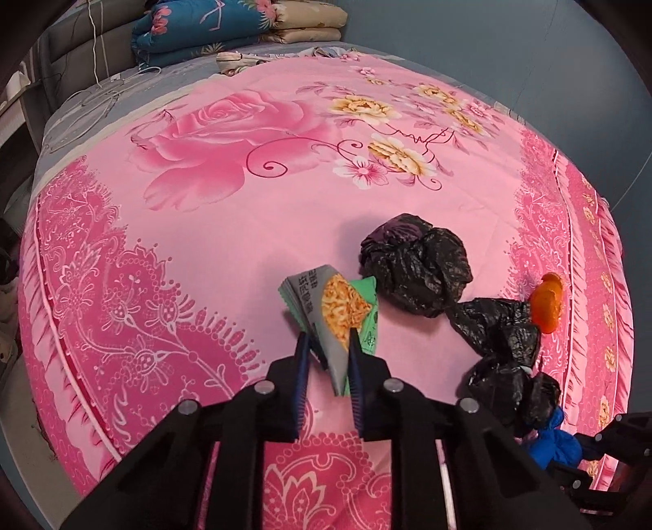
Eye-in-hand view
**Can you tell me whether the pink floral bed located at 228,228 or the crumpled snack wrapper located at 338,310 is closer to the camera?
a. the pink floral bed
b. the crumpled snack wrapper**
b

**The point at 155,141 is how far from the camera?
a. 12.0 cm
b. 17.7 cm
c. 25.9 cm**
c

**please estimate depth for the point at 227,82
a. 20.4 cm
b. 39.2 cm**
b

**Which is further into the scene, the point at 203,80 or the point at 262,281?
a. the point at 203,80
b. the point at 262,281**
a

